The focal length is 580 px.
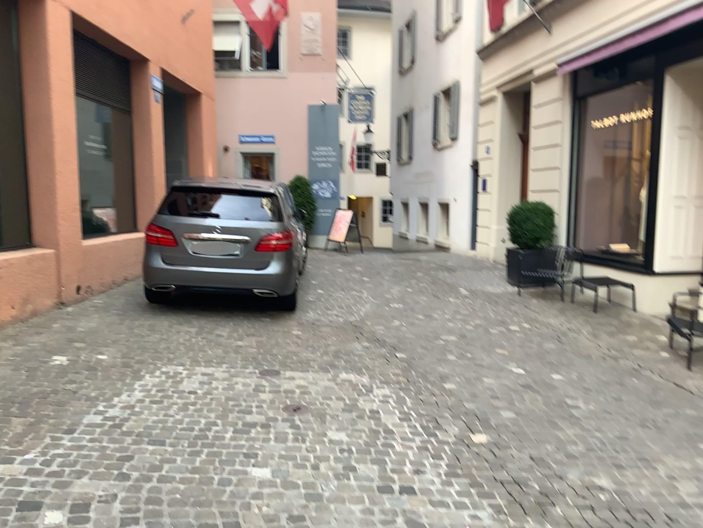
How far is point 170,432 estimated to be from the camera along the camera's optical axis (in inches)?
135

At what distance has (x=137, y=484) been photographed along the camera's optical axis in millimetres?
2809

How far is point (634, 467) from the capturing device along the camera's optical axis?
354 centimetres

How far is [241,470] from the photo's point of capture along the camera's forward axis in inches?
120

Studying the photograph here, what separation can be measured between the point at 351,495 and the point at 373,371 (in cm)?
206

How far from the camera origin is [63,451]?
121 inches

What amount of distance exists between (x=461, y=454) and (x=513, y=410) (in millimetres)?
973

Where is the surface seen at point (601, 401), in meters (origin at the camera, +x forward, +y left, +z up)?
(4.64, -2.04, -1.09)

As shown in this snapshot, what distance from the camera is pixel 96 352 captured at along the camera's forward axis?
4.84 meters

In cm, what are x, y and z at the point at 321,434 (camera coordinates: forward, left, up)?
(361, 15, -105)

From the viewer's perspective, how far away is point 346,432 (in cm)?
368

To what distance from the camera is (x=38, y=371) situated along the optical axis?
4.25m

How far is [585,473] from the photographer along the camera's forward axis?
11.2 feet

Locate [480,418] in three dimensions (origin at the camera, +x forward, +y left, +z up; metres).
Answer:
(4.11, -0.95, -1.08)
